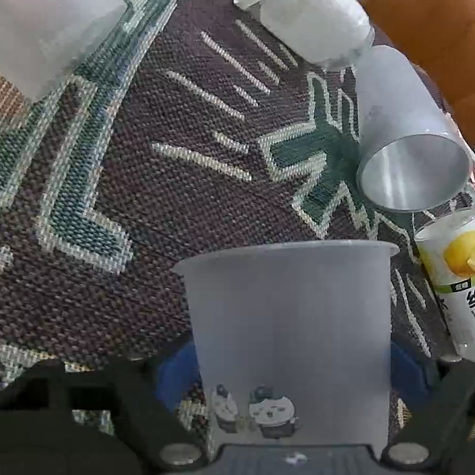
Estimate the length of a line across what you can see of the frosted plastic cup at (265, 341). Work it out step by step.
Actual span: about 6.0 cm
Edges: (193, 337), (389, 349)
Span in pixels = sqrt((389 - 193)^2 + (349 - 337)^2) = 196 px
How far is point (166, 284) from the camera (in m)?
0.15
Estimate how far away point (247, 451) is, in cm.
6.1
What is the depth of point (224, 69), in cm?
21.7
